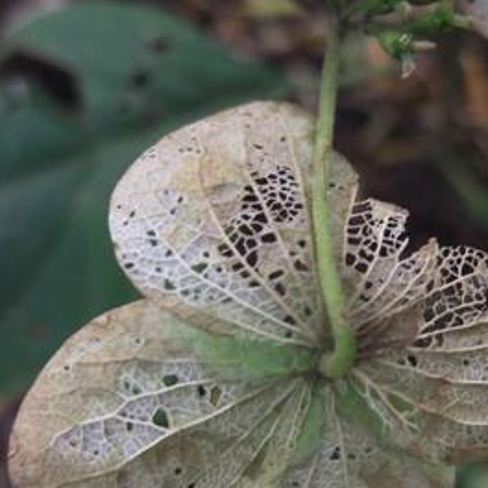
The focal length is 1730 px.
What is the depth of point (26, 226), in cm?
23.9
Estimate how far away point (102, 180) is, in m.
0.239
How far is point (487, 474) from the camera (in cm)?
28.0
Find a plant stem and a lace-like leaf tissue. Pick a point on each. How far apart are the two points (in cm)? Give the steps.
Plant stem: at (326, 217), depth: about 14.6 cm
Lace-like leaf tissue: at (257, 353), depth: about 14.8 cm
Gap in the image plane: about 1.3 cm
Depth gap = 14.8 - 14.6 = 0.2 cm
Distance = sqrt(gap in the image plane^2 + depth gap^2) = sqrt(1.3^2 + 0.2^2) = 1.3 cm
